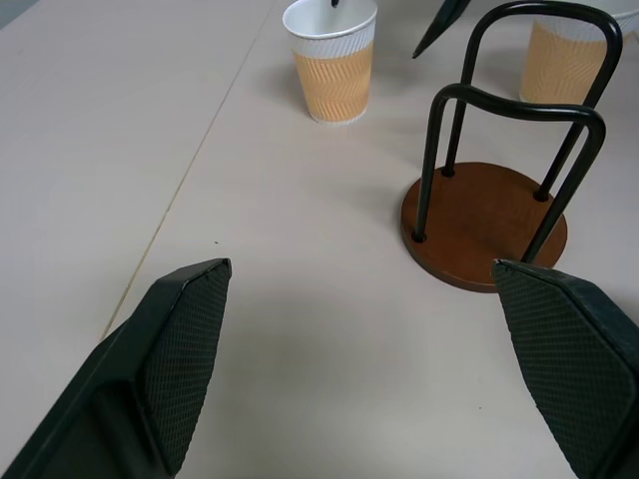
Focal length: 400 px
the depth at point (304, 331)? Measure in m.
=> 0.232 m.
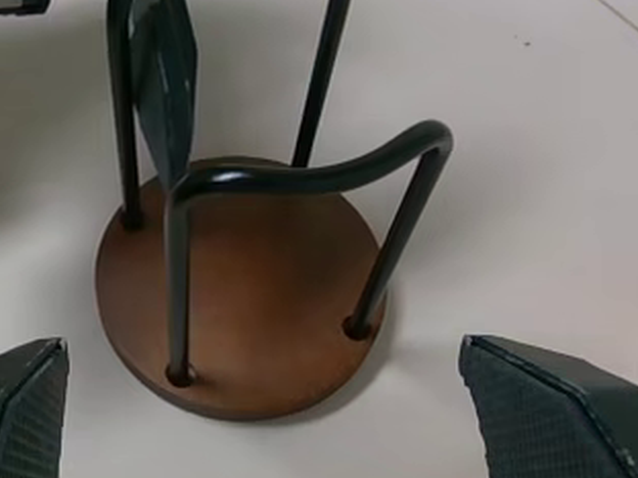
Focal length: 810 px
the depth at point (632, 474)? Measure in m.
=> 0.072 m.
